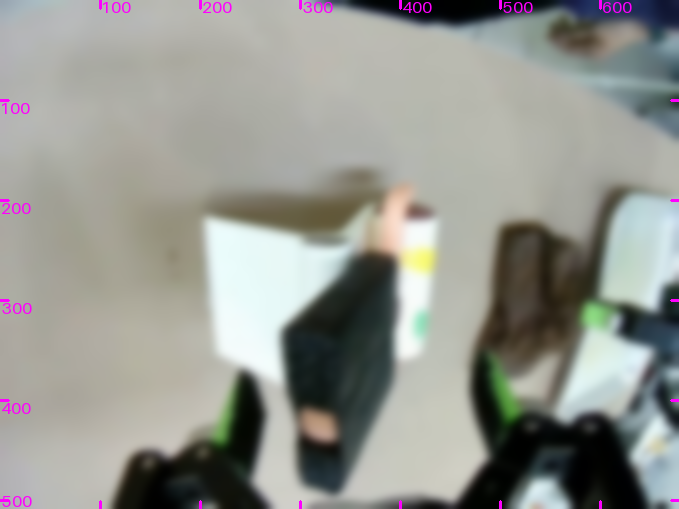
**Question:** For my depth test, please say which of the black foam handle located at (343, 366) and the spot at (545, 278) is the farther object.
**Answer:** the spot at (545, 278)

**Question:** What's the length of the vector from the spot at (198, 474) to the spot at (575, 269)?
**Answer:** about 40.9 cm

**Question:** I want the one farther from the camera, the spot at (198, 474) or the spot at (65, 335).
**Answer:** the spot at (65, 335)

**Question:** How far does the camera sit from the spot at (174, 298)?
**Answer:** about 24.2 cm

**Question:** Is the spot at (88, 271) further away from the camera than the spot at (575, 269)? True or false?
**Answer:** false

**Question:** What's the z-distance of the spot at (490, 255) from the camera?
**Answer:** about 33.7 cm

